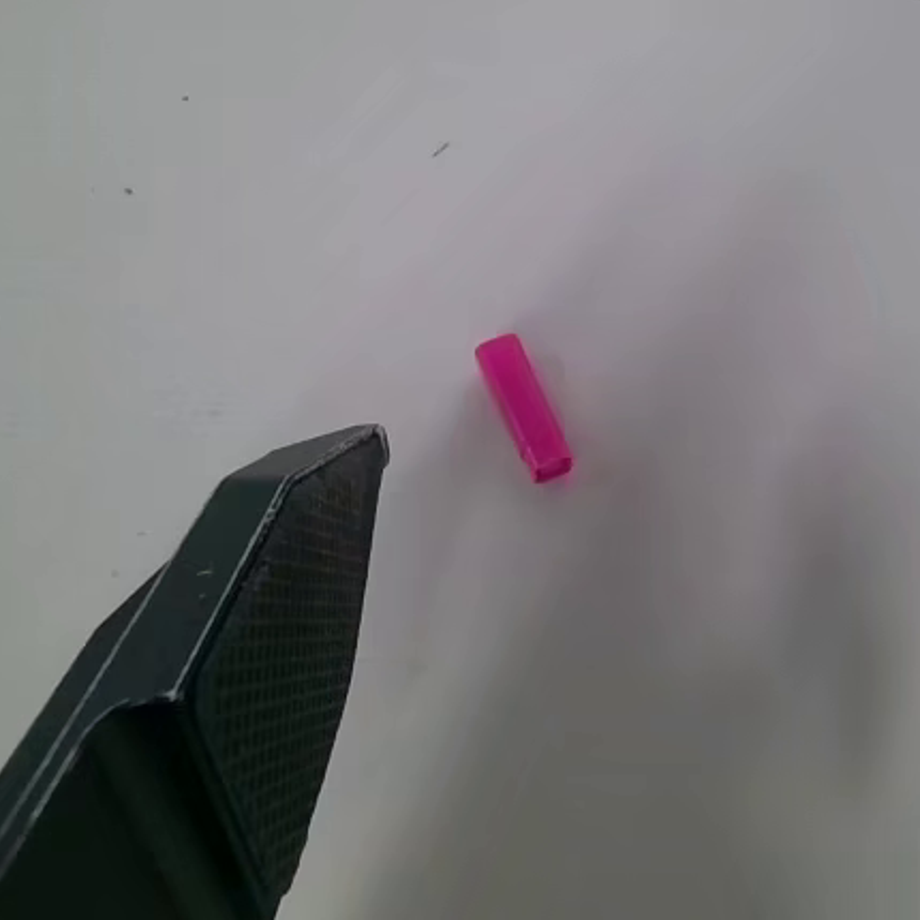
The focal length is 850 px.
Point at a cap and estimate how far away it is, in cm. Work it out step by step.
Position in the image: (525, 407)
Opposite edges: (491, 338), (558, 475)
Span in pixels = sqrt((558 - 491)^2 + (475 - 338)^2) = 153 px
Real span: about 3.0 cm
Distance from the camera = focal length * real span / span in pixels = 850 * 3.0 / 153 = 16.7 cm
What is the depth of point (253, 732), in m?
0.07
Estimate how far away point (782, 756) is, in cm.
13.8
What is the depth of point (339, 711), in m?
0.08
